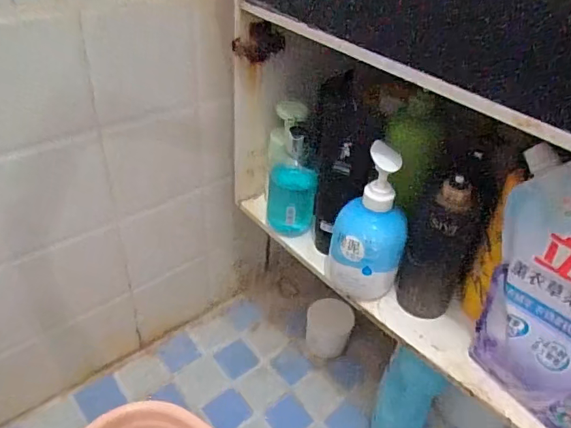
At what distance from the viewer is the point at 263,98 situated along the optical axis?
2.195 ft

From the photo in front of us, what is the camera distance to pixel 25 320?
0.716 meters

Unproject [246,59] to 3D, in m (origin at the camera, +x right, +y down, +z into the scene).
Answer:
(-0.051, -0.202, 0.619)

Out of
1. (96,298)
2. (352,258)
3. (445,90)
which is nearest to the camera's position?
(445,90)

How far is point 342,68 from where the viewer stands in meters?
0.557

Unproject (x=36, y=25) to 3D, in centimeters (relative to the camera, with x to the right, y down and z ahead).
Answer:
(-27.1, -20.5, 52.3)

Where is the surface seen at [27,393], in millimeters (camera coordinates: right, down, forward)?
(-409, 286, 767)

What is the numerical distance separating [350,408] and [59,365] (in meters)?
0.496

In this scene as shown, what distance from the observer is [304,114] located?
634 millimetres

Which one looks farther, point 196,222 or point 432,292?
point 196,222

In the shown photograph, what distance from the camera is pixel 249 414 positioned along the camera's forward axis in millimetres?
822

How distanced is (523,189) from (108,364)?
73.6 centimetres

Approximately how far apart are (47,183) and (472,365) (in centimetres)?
57.2

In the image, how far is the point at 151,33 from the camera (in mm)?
611

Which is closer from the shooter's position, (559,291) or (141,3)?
(559,291)

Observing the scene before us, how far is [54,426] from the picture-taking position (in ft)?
2.615

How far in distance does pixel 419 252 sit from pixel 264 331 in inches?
18.77

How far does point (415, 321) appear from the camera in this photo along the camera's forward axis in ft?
1.910

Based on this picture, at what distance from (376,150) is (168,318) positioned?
563mm

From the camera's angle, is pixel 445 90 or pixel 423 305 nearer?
pixel 445 90

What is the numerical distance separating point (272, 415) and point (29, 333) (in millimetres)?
414

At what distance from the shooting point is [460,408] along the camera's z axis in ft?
2.655

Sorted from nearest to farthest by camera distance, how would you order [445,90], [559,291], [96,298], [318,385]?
[445,90]
[559,291]
[96,298]
[318,385]
